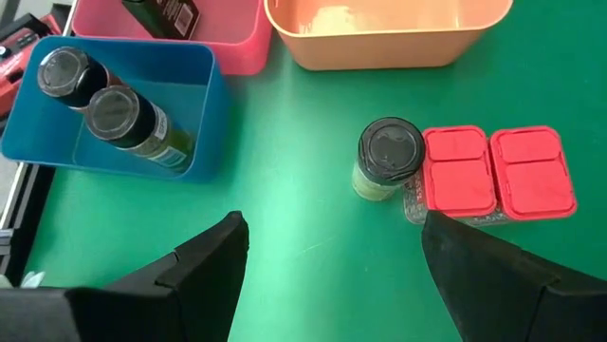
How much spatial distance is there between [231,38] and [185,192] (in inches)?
7.27

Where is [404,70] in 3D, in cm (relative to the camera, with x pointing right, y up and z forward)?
(10.7, 11.3, 33.3)

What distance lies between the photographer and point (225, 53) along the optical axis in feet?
0.971

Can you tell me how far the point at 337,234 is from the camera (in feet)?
1.001

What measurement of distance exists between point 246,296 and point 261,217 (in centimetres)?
7.9

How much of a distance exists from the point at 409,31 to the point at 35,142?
1.209 feet

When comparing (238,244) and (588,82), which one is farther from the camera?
(588,82)

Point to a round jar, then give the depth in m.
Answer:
(388, 157), 0.205 m

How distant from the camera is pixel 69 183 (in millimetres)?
345

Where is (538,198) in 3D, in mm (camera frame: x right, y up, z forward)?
(163, -16, 213)

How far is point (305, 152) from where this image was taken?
1.064ft

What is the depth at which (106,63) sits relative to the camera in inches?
12.85

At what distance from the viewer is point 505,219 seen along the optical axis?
0.231 metres

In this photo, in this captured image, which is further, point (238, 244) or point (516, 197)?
point (516, 197)

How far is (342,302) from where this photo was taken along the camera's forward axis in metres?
0.293

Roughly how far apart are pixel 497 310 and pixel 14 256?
432mm

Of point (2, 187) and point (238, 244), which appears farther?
point (2, 187)

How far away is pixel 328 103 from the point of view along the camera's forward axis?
333 millimetres
